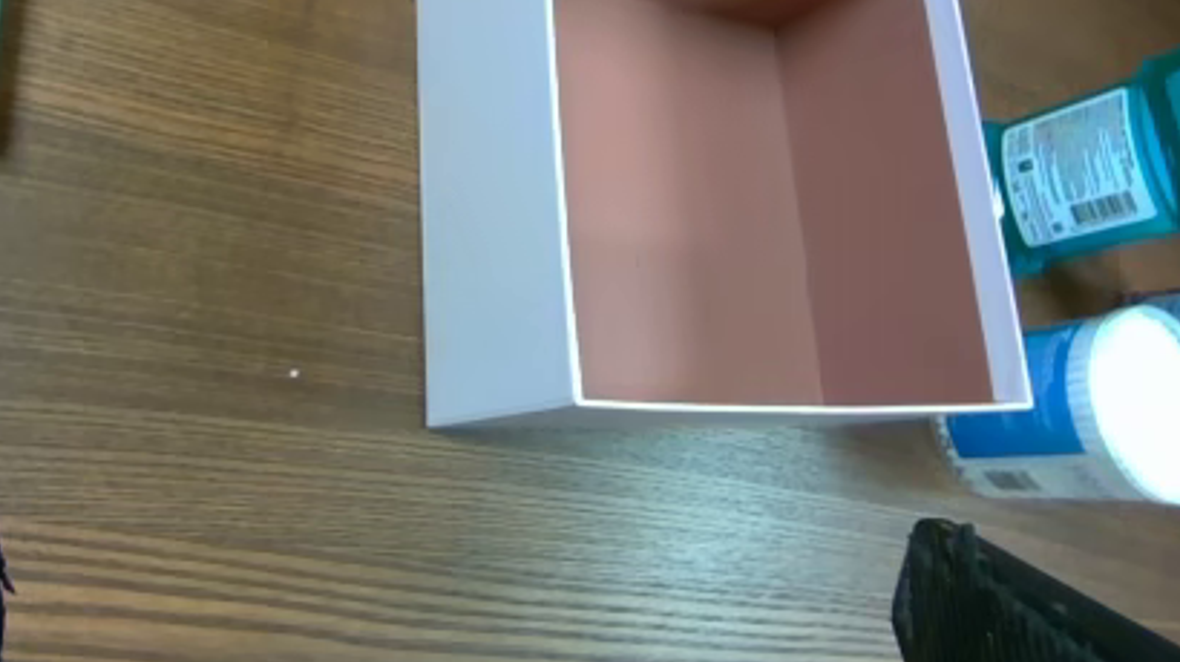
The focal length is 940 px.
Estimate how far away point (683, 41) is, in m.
0.42
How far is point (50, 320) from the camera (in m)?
0.27
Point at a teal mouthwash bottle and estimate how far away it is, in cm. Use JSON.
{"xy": [1152, 159], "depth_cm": 38.2}
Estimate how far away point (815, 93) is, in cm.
41.9
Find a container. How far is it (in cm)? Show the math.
Location: (1121, 436)
Opposite edges: (1079, 500), (1088, 319)
Size in the image = √((1088 − 1079)² + (500 − 319)²) = 181 px
Actual size ≈ 7.5 cm
Depth = focal length × actual size ÷ size in the image = 940 × 7.5 ÷ 181 = 39.0 cm
